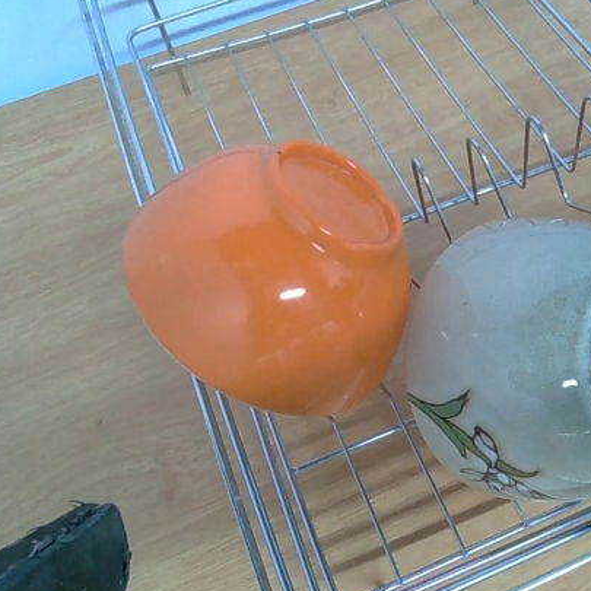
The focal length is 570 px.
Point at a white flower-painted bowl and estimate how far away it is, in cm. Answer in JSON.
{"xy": [539, 313], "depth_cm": 18.4}
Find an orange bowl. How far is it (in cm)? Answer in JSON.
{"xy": [267, 267], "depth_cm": 18.8}
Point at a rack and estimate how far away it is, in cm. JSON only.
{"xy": [485, 107], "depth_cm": 39.3}
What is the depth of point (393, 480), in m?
0.284
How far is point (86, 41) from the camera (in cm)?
40.9
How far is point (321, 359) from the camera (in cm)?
20.1
